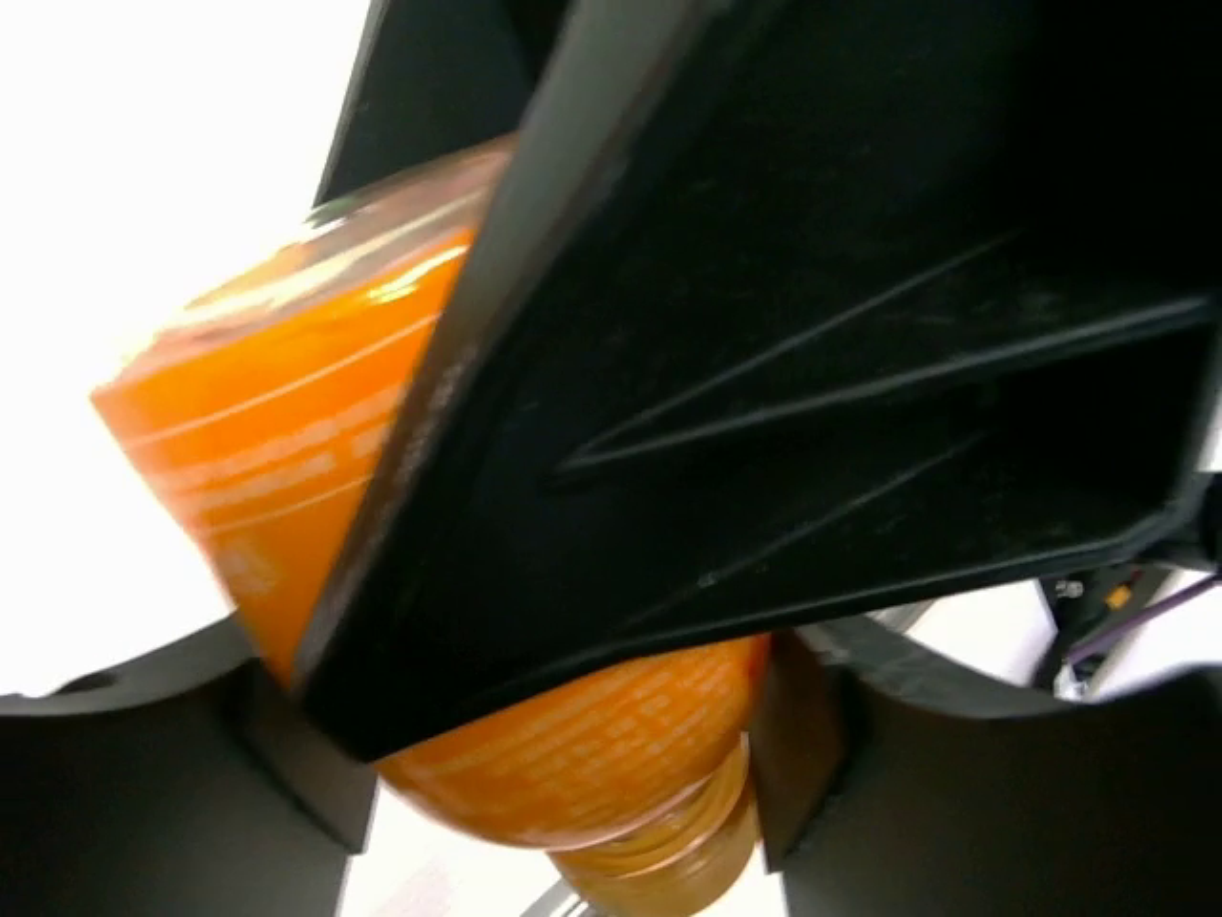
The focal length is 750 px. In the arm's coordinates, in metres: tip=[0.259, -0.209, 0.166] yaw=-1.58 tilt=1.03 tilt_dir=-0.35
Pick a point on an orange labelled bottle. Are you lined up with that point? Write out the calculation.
Orange labelled bottle: at (625, 746)
Spot straight below the gripper: (569, 550)
Error right in the picture: about -0.021 m (measured in the arm's xy plane; from this camera angle, the point appears right of the landing spot)
Error up in the picture: about -0.019 m
Picture right, in the arm's axes = (cos(yaw), sin(yaw)) = (cos(-1.58), sin(-1.58)) = (-0.009, -1.000)
Picture up, in the arm's axes = (-sin(yaw), cos(yaw)) = (1.000, -0.009)
Move = error right * picture right + error up * picture up = -0.021 * (-0.009, -1.000) + (-0.019) * (1.000, -0.009) = (-0.019, 0.021) m
New position = tip + move = (0.259, -0.209) + (-0.019, 0.021) = (0.240, -0.188) m
Distance to move = sqrt((-0.019)^2 + 0.021^2) = 0.028 m
Lined up (within 0.02 m)? 0.028 >= 0.02, so no
